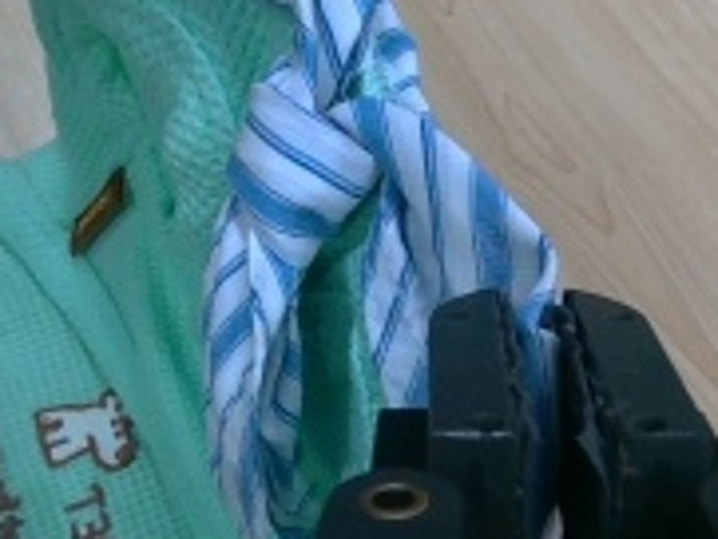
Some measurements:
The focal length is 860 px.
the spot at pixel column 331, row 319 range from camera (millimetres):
107
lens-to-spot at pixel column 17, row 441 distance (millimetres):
215
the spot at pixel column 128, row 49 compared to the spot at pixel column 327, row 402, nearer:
spot at pixel column 327, row 402
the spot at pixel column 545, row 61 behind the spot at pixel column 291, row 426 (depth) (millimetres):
198
